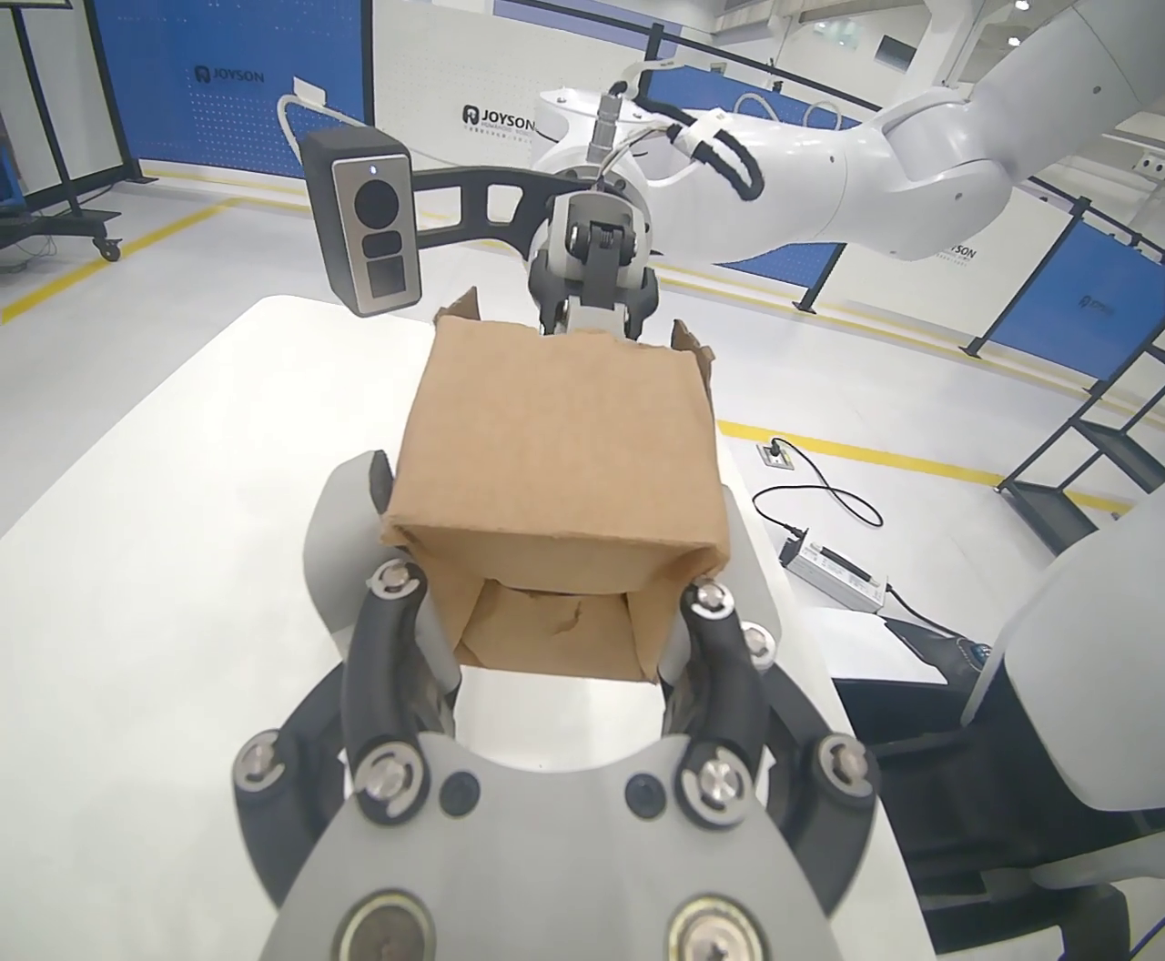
Question: For a two-finger grasp, how wide is the cardboard located at (556,501)?
(A) 0.05 meters (B) 0.11 meters (C) 0.07 meters
Answer: C

